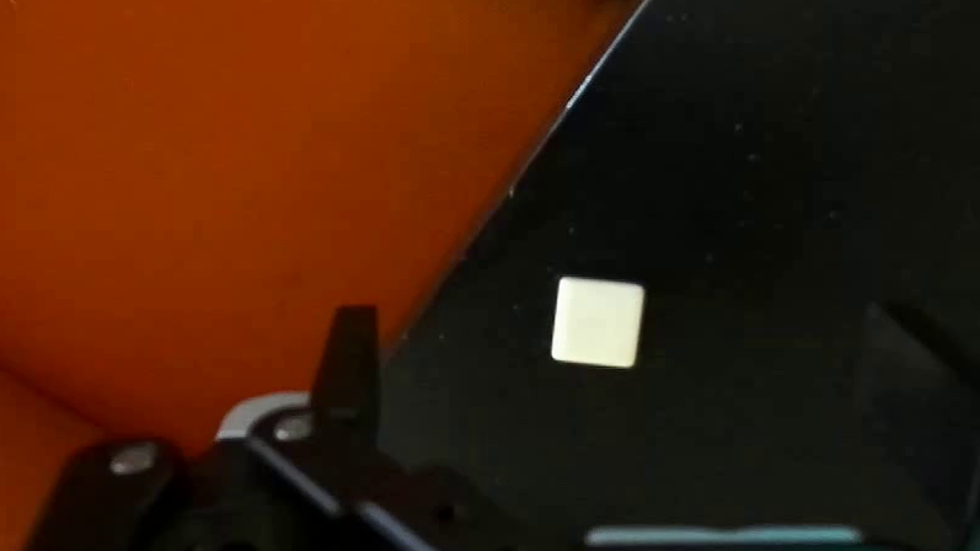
<question>What's the pale small block's width (centimeters)? Leave out the unit.</question>
<answer>2.0</answer>
<question>Estimate the distance from the camera to the pale small block. Report lengths in centimeters. Leave out the unit.</question>
<answer>21.0</answer>
<question>How far is the orange seat located at [134, 39] located from the pale small block located at [599, 310] (centimeters)? Leave out the unit.</question>
<answer>52.5</answer>
